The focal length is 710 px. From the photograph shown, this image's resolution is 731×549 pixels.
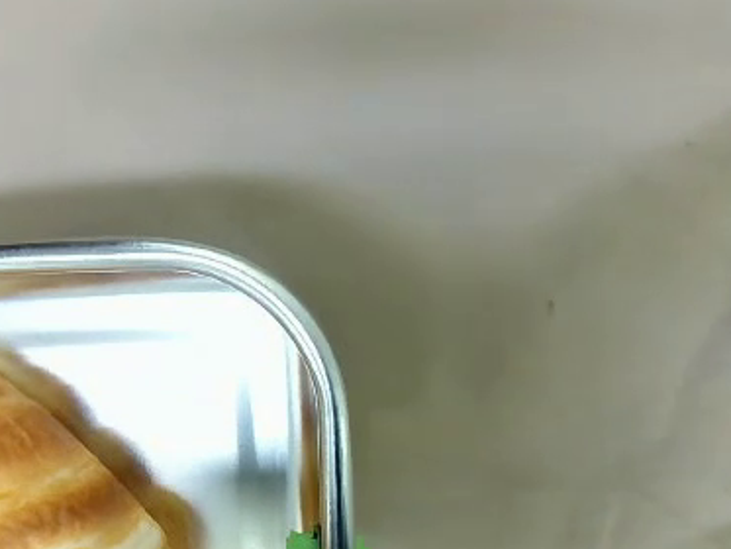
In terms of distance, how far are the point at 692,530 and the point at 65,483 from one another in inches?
6.52

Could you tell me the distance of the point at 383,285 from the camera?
0.538ft

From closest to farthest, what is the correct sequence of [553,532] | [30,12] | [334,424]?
[334,424] < [30,12] < [553,532]

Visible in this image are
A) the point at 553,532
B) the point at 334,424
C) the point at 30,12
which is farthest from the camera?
the point at 553,532

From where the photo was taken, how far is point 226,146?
0.517 feet

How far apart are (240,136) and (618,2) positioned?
93mm

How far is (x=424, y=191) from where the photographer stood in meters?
0.160

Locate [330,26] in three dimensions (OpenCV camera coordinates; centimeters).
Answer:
(-0.7, -5.6, 15.3)

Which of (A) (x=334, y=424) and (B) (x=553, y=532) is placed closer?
(A) (x=334, y=424)

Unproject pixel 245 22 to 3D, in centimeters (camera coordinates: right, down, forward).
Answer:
(-2.6, -5.7, 15.2)

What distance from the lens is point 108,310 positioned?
0.152 meters

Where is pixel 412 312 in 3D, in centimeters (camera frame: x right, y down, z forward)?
(1.1, 0.9, 16.5)

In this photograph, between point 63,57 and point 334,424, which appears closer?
point 334,424

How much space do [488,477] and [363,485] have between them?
32mm

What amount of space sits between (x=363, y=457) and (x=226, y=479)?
0.035 m

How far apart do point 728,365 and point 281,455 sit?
0.382ft

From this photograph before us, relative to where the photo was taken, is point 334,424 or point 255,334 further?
point 255,334

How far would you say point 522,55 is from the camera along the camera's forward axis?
0.506ft

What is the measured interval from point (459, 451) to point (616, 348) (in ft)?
0.153

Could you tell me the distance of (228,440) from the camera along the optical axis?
0.159 metres

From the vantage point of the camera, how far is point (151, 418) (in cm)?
15.7

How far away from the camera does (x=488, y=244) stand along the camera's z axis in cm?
16.2

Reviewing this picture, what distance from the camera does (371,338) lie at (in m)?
0.166
